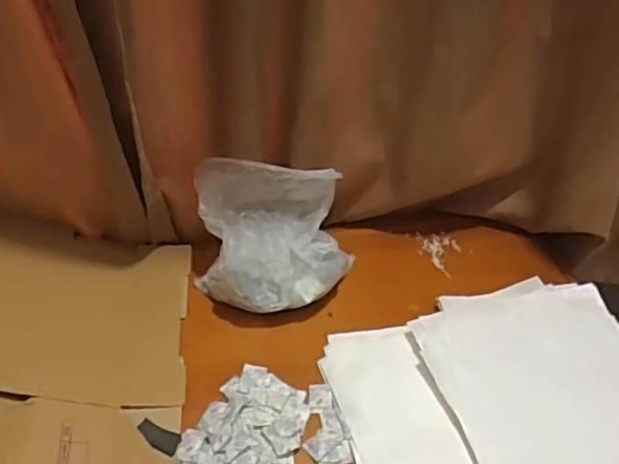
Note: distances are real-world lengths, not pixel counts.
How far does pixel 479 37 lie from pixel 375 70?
12.3 centimetres

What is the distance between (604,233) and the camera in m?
0.883

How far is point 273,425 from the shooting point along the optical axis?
75.2 centimetres

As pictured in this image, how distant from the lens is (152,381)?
79.4 centimetres

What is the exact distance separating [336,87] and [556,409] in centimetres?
47.1

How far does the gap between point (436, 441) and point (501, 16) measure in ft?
1.619

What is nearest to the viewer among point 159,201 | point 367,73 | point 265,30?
point 265,30

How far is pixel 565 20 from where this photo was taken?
0.752 meters

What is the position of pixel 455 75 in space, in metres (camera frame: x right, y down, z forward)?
(0.176, -0.189, 0.780)

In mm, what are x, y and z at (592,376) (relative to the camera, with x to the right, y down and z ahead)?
(353, 181, 818)

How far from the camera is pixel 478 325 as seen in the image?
33.66 inches

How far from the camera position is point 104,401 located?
29.89 inches

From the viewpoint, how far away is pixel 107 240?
921 mm

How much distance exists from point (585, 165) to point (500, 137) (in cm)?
11.2

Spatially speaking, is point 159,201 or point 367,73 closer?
point 367,73

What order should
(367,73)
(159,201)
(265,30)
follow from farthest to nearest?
(159,201), (367,73), (265,30)

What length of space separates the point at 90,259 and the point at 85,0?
40.8 centimetres

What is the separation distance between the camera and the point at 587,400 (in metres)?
0.794

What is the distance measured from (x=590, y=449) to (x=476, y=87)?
446mm

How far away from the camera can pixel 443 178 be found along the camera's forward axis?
0.916 metres

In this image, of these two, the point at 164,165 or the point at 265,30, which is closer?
the point at 265,30

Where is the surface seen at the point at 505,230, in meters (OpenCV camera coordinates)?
(0.302, -0.002, 1.003)

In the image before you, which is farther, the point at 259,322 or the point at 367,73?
the point at 259,322
